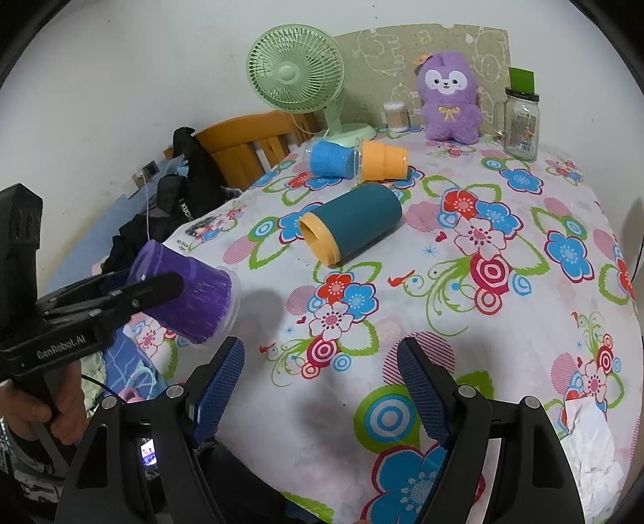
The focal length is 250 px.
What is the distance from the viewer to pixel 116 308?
10.2cm

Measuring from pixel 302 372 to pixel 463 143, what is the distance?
524mm

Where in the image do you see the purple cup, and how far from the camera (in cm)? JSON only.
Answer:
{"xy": [183, 294], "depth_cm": 15.3}

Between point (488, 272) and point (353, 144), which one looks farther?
point (353, 144)

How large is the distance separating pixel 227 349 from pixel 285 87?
1.672ft

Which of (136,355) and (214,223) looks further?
(136,355)

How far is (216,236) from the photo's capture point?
16.41 inches

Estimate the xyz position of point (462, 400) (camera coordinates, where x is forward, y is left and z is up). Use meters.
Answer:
(0.067, -0.048, -0.042)

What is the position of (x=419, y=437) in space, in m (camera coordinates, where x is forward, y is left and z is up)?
(0.141, -0.072, -0.117)

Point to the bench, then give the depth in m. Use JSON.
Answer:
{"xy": [442, 322], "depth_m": 0.196}

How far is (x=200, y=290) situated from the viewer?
161mm

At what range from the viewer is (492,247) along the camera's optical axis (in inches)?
8.97

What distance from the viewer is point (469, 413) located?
0.196ft

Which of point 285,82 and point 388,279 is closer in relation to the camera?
point 388,279

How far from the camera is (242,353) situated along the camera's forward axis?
0.377ft

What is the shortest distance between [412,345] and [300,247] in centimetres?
23.6

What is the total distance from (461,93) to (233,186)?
3.250 feet

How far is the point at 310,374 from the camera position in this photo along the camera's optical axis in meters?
0.203

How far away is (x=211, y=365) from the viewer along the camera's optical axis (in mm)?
90
